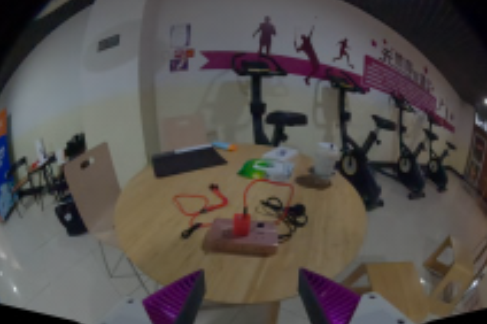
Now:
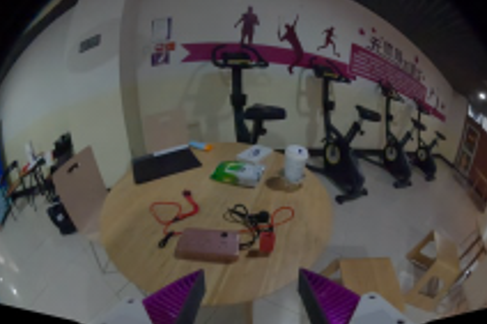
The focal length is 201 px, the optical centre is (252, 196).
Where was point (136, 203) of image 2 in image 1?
[157, 195]
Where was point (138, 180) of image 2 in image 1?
[159, 174]
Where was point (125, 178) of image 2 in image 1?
[144, 171]
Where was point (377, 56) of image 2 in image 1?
[389, 67]
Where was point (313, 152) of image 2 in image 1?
hidden
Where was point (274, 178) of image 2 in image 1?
[304, 175]
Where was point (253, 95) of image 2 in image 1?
[272, 104]
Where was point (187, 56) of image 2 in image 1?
[206, 63]
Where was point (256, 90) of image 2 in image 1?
[274, 100]
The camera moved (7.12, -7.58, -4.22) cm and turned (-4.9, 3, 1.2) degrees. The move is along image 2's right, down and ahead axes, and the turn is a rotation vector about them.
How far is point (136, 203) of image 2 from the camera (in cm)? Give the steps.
Match in image 1: (157, 195)
Lens distortion: too large to triangulate
Depth by eye ≈ 65.1 cm
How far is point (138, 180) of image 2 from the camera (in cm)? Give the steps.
Match in image 1: (159, 174)
Lens distortion: too large to triangulate
Depth by eye ≈ 75.6 cm
